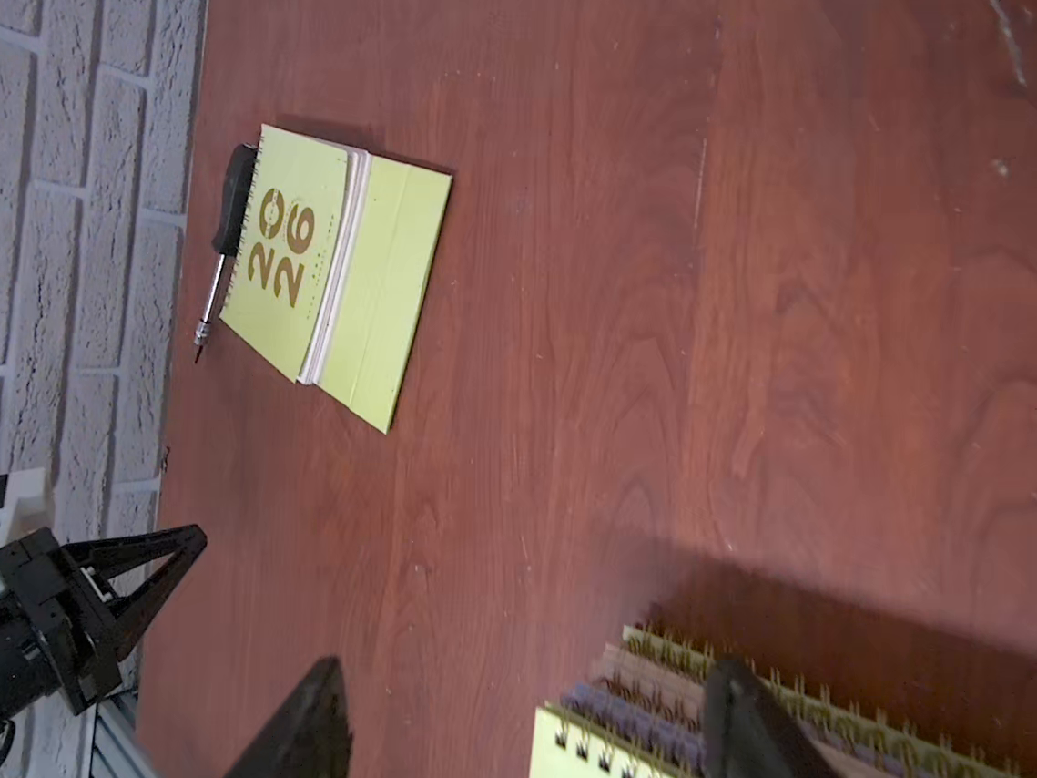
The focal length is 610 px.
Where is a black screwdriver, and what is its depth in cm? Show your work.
Position in the image: (236, 188)
Edge pixels: (207, 340), (245, 145)
Size in pixels = √((245 - 207)² + (340 - 145)²) = 199 px
Physical size ≈ 15.9 cm
Distance = focal length · physical size / size in pixels = 610 · 15.9 / 199 = 48.7 cm
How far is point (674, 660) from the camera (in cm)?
24.9
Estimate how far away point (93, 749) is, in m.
0.644
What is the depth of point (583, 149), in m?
0.303
